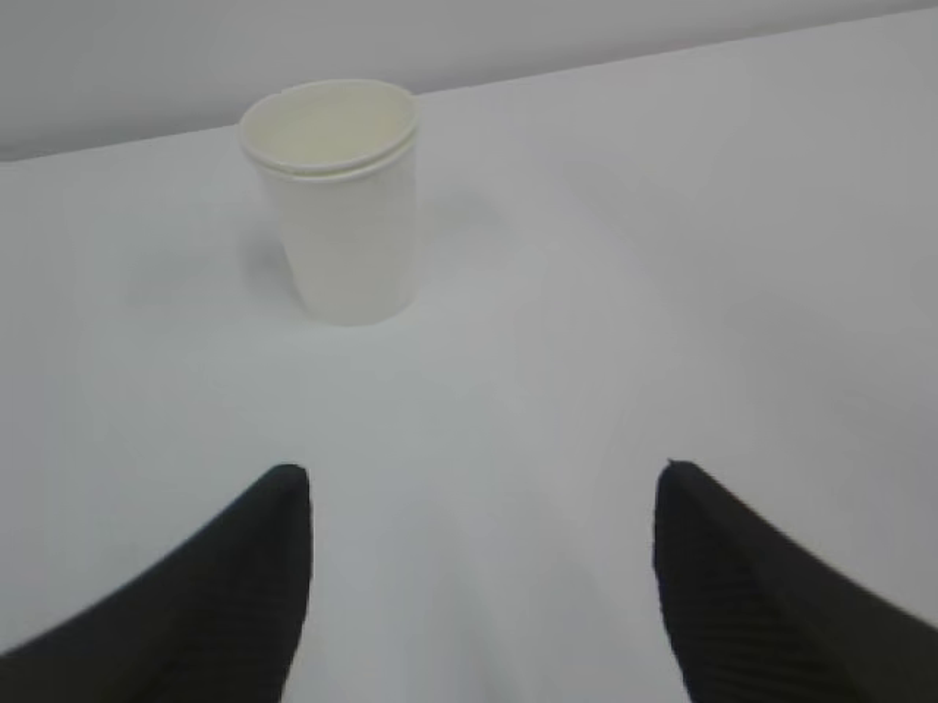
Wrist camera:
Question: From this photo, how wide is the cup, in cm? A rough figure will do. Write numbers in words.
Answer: six centimetres

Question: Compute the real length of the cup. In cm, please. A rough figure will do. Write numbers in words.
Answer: ten centimetres

